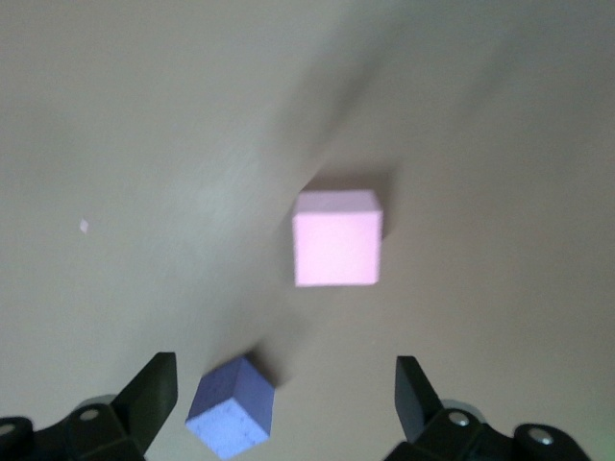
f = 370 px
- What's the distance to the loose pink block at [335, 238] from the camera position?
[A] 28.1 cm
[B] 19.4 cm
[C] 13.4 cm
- [A]
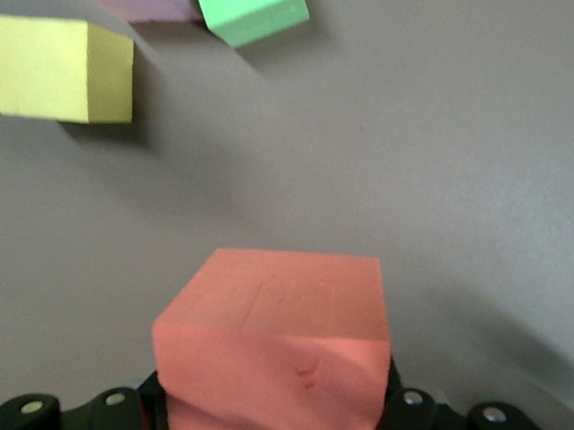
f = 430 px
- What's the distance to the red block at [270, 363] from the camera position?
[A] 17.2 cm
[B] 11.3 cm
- [B]
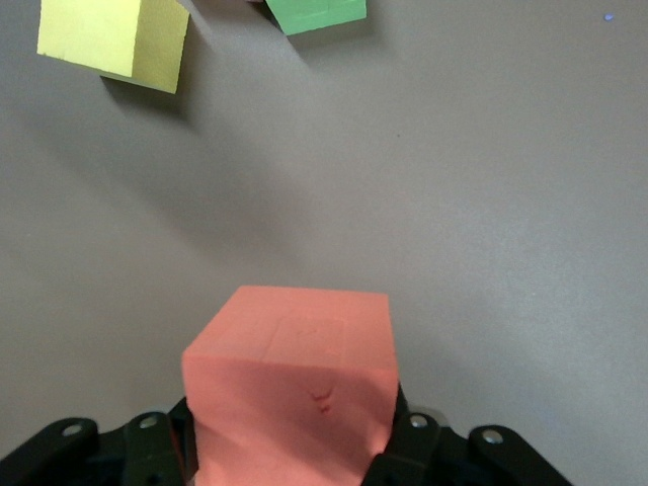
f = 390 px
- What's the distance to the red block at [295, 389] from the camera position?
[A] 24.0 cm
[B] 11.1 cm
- [B]
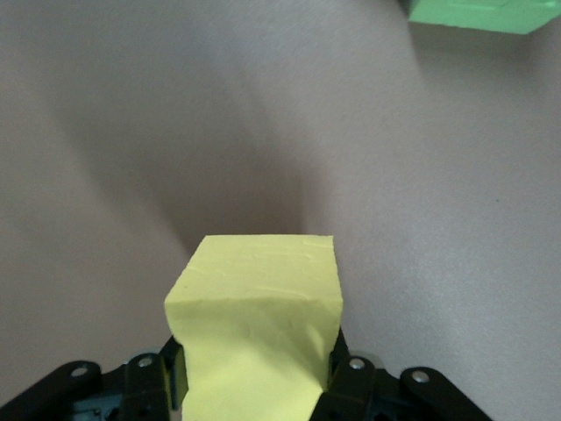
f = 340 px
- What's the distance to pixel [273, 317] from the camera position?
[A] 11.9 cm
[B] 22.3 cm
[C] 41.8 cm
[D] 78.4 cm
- [A]
